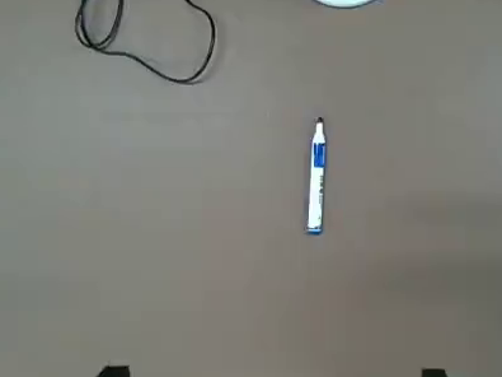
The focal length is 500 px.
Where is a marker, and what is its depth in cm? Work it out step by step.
Location: (314, 178)
Edges: (314, 233), (320, 118)
Size in the image = √((320 - 314)² + (233 - 118)²) = 115 px
Real size ≈ 13.6 cm
Depth = focal length × real size / size in the image = 500 × 13.6 / 115 = 59.1 cm
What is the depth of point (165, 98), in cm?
58.1
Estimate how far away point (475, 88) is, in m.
0.570
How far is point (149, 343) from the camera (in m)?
0.617
